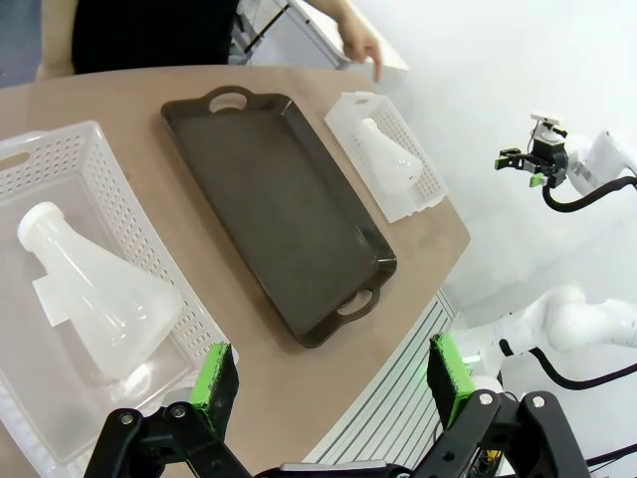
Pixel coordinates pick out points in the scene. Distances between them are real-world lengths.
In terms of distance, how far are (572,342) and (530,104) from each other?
1.02m

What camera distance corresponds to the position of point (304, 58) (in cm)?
182.1

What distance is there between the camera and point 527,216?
1387mm

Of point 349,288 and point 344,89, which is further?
point 344,89

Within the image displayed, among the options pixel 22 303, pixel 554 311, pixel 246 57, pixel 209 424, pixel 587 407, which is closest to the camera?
pixel 209 424

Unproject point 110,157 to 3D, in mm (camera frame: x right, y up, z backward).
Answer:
(-204, 85, -308)

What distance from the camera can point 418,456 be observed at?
26.67 inches

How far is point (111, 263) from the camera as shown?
0.911 ft

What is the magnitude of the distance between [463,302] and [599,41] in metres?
1.40

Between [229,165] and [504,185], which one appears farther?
[504,185]

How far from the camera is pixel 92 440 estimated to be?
250mm

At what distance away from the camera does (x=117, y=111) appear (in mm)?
418

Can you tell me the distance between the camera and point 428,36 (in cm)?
140.2

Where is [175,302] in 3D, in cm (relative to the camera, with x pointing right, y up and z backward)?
(-12.1, -5.0, -28.8)

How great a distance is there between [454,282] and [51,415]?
176.8 cm

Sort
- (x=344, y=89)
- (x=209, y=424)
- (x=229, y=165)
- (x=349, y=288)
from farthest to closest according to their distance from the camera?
(x=344, y=89)
(x=349, y=288)
(x=229, y=165)
(x=209, y=424)

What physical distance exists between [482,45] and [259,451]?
1.61m

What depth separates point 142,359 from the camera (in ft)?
0.85

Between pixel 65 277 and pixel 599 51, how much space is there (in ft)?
5.39

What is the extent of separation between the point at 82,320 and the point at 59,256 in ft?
0.20

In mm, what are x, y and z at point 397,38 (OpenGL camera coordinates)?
(378, 975, -1495)

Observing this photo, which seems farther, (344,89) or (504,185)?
(504,185)

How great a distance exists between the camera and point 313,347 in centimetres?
43.8
